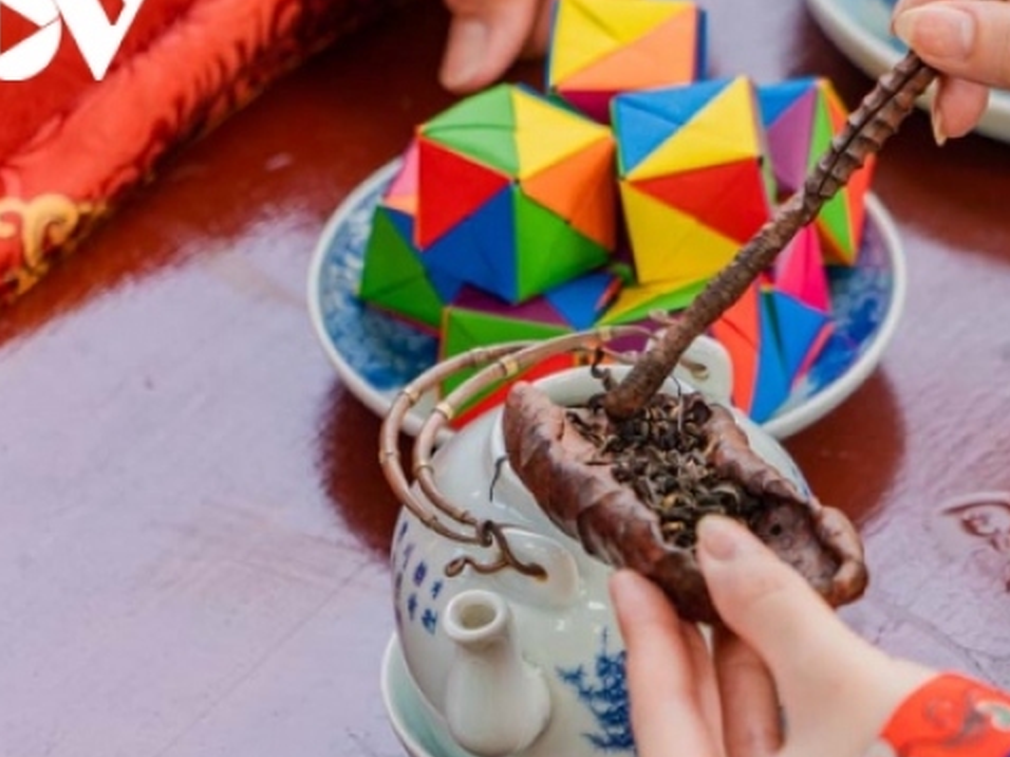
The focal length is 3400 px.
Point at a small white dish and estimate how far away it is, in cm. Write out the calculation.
Location: (415, 349)
Opposite edges: (309, 311), (896, 324)
Apparent span = √((896 − 309)² + (324 − 311)²) = 587 px
Real span ≈ 18.6 cm
Distance = focal length × real span ÷ apparent span = 3400 × 18.6 ÷ 587 = 107.7 cm
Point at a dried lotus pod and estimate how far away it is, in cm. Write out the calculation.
Location: (672, 493)
Opposite edges: (503, 430), (863, 565)
Apparent span = √((863 − 503)² + (565 − 430)²) = 384 px
Real span ≈ 9.6 cm
Distance = focal length × real span ÷ apparent span = 3400 × 9.6 ÷ 384 = 85.0 cm
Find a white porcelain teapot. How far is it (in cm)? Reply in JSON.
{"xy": [516, 597], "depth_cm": 88.6}
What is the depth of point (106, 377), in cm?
108.9
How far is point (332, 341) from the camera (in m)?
1.072
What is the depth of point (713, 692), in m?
0.824
